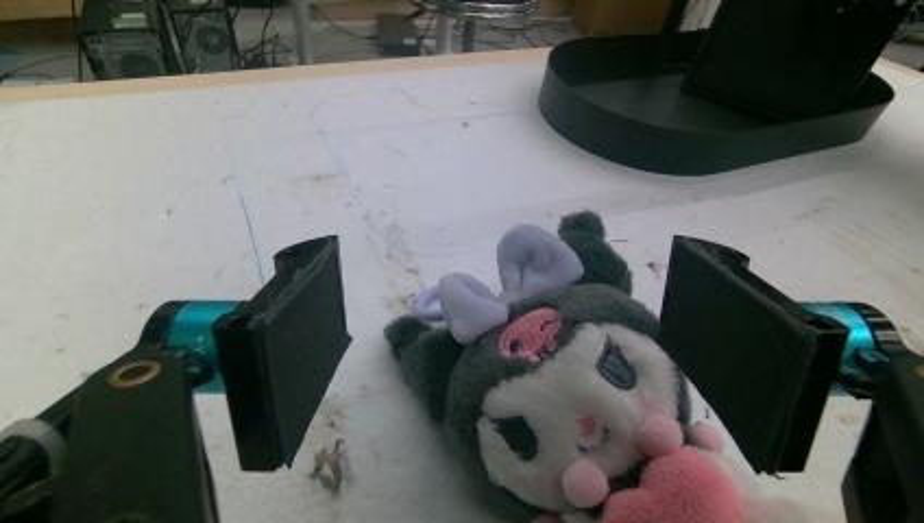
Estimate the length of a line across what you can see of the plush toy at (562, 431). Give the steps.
Actual size ≈ 5.6 cm
Edge pixels: (487, 480), (670, 362)
Size in the image = √((670 − 487)² + (480 − 362)²) = 218 px
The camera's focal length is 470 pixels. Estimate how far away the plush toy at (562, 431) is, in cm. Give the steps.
Distance = focal length × actual size / size in the image = 470 × 5.6 / 218 = 12.1 cm
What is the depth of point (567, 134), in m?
0.311
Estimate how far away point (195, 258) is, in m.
0.205
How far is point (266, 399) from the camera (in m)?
0.071
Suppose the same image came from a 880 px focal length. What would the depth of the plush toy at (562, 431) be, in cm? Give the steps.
Distance = focal length × actual size / size in the image = 880 × 5.6 / 218 = 22.6 cm
